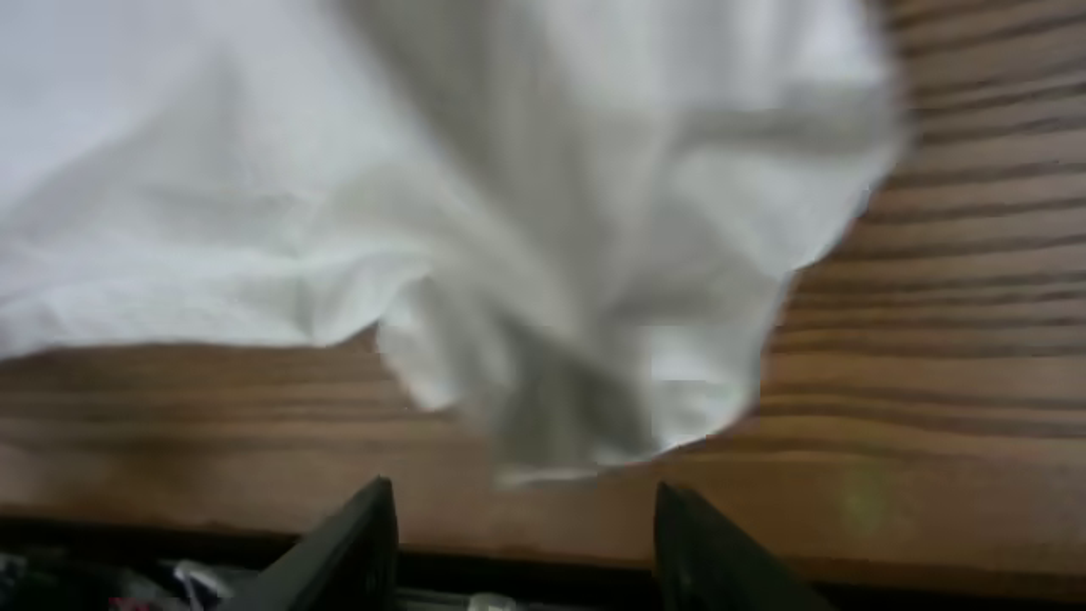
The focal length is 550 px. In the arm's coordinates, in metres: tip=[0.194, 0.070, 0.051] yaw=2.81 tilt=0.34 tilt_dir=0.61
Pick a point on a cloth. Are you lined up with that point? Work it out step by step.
Cloth: at (537, 179)
Where the gripper would land: (589, 283)
Error right in the picture ≈ -0.014 m
Error up in the picture ≈ 0.028 m
Picture right, in the arm's axes = (cos(yaw), sin(yaw)) = (cos(2.81), sin(2.81)) = (-0.946, 0.326)
Picture up, in the arm's axes = (-sin(yaw), cos(yaw)) = (-0.326, -0.946)
Move = error right * picture right + error up * picture up = -0.014 * (-0.946, 0.326) + 0.028 * (-0.326, -0.946) = (0.004, -0.031) m
Target = tip + move = (0.194, 0.070) + (0.004, -0.031) = (0.198, 0.039) m
Length of the move = sqrt(0.004^2 + (-0.031)^2) = 0.031 m
Lined up (within 0.02 m)? 0.031 >= 0.02, so no
